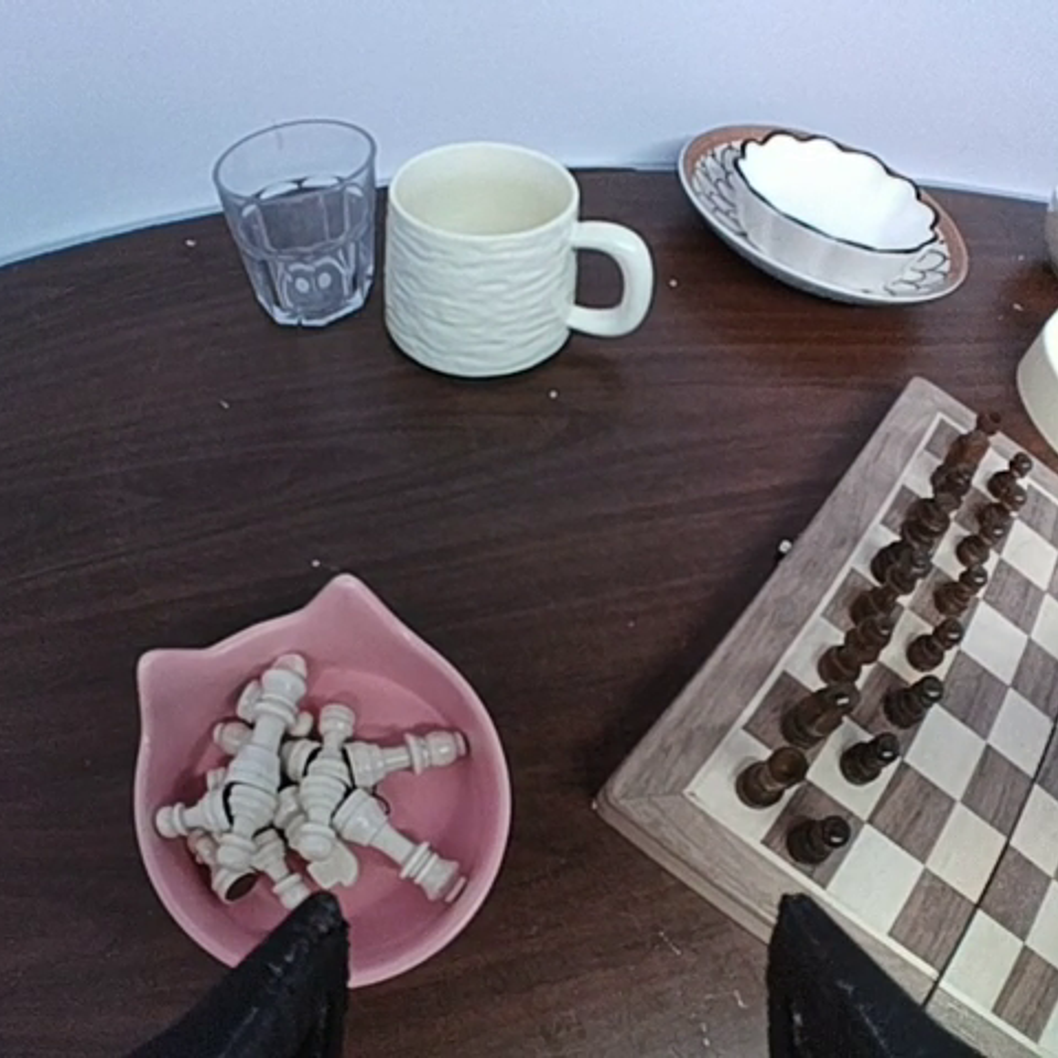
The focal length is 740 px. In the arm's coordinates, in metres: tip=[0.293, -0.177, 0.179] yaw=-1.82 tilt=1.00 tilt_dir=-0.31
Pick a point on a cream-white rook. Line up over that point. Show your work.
Cream-white rook: pixel (441, 748)
Where the gripper would land: (513, 961)
Offset right in the image ≈ -0.027 m
Offset up in the image ≈ 0.071 m
Image right, in the arm's axes = (cos(yaw), sin(yaw)) = (cos(-1.82), sin(-1.82)) = (-0.247, -0.969)
Image up, in the arm's axes = (-sin(yaw), cos(yaw)) = (0.969, -0.247)
Move = offset right × image right + offset up × image up = -0.027 × (-0.247, -0.969) + 0.071 × (0.969, -0.247) = (0.075, 0.009) m
New position = tip + move = (0.293, -0.177) + (0.075, 0.009) = (0.368, -0.168) m
Length of the move = √(0.075² + 0.009²) = 0.076 m
Lined up to begin with (within 0.02 m)? 0.076 ≥ 0.02, so no
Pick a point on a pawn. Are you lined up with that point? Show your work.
Pawn: pixel (814, 838)
Where the gripper would land: (513, 961)
Offset right in the image ≈ 0.096 m
Offset up in the image ≈ 0.036 m
Image right, in the arm's axes = (cos(yaw), sin(yaw)) = (cos(-1.82), sin(-1.82)) = (-0.247, -0.969)
Image up, in the arm's axes = (-sin(yaw), cos(yaw)) = (0.969, -0.247)
Move = offset right × image right + offset up × image up = 0.096 × (-0.247, -0.969) + 0.036 × (0.969, -0.247) = (0.011, -0.102) m
New position = tip + move = (0.293, -0.177) + (0.011, -0.102) = (0.304, -0.279) m
Length of the move = √(0.011² + (-0.102)²) = 0.103 m
Lined up (within 0.02 m)? 0.103 ≥ 0.02, so no
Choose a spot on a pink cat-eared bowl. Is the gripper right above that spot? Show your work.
Pink cat-eared bowl: pixel (369, 662)
Where the gripper would land: (513, 961)
Offset right in the image ≈ -0.057 m
Offset up in the image ≈ 0.103 m
Image right, in the arm's axes = (cos(yaw), sin(yaw)) = (cos(-1.82), sin(-1.82)) = (-0.247, -0.969)
Image up, in the arm's axes = (-sin(yaw), cos(yaw)) = (0.969, -0.247)
Move = offset right × image right + offset up × image up = -0.057 × (-0.247, -0.969) + 0.103 × (0.969, -0.247) = (0.114, 0.030) m
New position = tip + move = (0.293, -0.177) + (0.114, 0.030) = (0.407, -0.147) m
Length of the move = √(0.114² + 0.030²) = 0.118 m
Lined up (within 0.02 m)? 0.118 ≥ 0.02, so no
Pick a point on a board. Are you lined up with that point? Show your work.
Board: pixel (1030, 865)
Where the gripper would land: (513, 961)
Offset right in the image ≈ 0.201 m
Offset up in the image ≈ 0.019 m
Image right, in the arm's axes = (cos(yaw), sin(yaw)) = (cos(-1.82), sin(-1.82)) = (-0.247, -0.969)
Image up, in the arm's axes = (-sin(yaw), cos(yaw)) = (0.969, -0.247)
Move = offset right × image right + offset up × image up = 0.201 × (-0.247, -0.969) + 0.019 × (0.969, -0.247) = (-0.031, -0.199) m
New position = tip + move = (0.293, -0.177) + (-0.031, -0.199) = (0.262, -0.376) m
Length of the move = √((-0.031)² + (-0.199)²) = 0.201 m
Lined up (within 0.02 m)? 0.201 ≥ 0.02, so no
